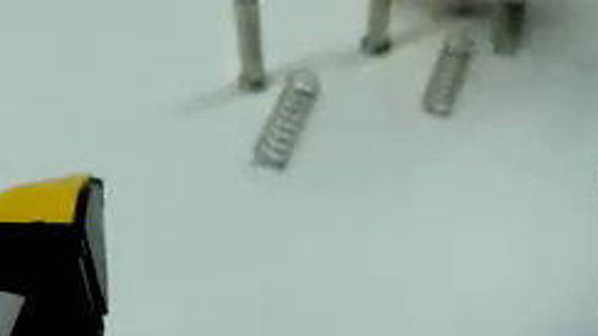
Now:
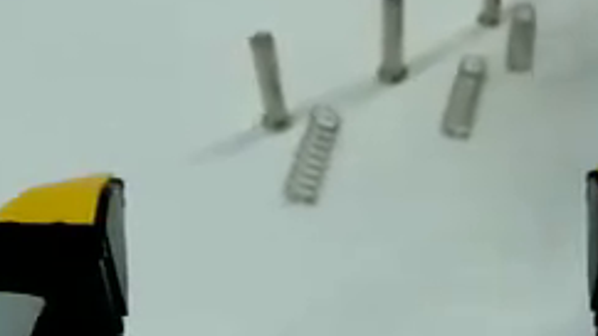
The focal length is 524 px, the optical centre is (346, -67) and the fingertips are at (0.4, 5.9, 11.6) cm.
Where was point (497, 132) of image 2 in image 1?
[481, 113]
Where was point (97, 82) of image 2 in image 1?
[75, 30]
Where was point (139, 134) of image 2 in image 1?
[113, 89]
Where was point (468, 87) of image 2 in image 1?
[452, 65]
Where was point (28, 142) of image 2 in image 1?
[1, 87]
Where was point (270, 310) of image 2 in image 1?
[234, 277]
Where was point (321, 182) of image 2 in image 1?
[294, 147]
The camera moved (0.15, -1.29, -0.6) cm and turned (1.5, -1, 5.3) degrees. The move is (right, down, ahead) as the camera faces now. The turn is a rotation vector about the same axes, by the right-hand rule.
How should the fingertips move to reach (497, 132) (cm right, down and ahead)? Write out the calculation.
Match in image 1: (481, 113)
Lens distortion: too large to triangulate
Depth by eye ~ 25.1 cm
Right of the camera ~ 7.9 cm
Down from the camera ~ 10.3 cm
Offset = (right, down, depth) - fingertips = (7.9, 10.3, 25.1) - (0.4, 5.9, 11.6) = (7.5, 4.4, 13.5) cm
Would closing now pinch that exact spot? no
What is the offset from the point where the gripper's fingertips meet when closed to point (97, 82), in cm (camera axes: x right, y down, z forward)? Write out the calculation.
Match in image 1: (75, 30)
Lens distortion: too large to triangulate
Depth by eye ~ 29.0 cm
Right of the camera ~ -15.4 cm
Down from the camera ~ 9.3 cm
Offset = (right, down, depth) - fingertips = (-15.4, 9.3, 29.0) - (0.4, 5.9, 11.6) = (-15.8, 3.4, 17.4) cm
Would closing now pinch that exact spot? no
